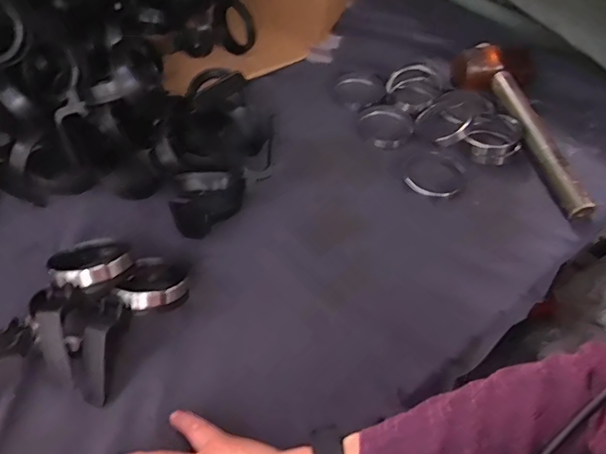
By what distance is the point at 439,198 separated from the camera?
55.2cm

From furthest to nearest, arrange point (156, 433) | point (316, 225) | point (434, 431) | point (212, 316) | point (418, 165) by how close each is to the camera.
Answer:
point (418, 165) → point (316, 225) → point (212, 316) → point (156, 433) → point (434, 431)

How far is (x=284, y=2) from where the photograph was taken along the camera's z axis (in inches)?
28.01

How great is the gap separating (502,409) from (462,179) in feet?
1.00

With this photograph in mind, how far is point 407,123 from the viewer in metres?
0.64

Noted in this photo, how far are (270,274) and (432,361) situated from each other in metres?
0.17

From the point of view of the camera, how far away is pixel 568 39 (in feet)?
2.37

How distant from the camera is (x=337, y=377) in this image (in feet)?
1.40

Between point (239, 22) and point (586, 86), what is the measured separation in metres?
0.49

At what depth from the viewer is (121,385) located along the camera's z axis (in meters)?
0.42

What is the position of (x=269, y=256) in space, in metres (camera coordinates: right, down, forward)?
(-0.034, 0.030, 0.507)

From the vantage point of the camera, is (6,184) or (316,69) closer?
(6,184)

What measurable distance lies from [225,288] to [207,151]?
0.18m

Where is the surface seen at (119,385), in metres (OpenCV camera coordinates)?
(-0.152, 0.132, 0.420)

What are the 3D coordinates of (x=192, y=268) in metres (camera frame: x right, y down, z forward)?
(-0.109, 0.041, 0.499)

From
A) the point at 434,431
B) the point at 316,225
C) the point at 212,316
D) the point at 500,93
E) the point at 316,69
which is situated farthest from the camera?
the point at 316,69

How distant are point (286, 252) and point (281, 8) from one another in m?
0.40

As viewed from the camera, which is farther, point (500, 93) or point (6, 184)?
point (500, 93)

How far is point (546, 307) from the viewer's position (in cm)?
77.3

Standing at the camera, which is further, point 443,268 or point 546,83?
point 546,83

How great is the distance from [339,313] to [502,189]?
0.25 metres

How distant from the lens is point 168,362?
0.44 meters

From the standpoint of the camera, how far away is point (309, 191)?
557 millimetres
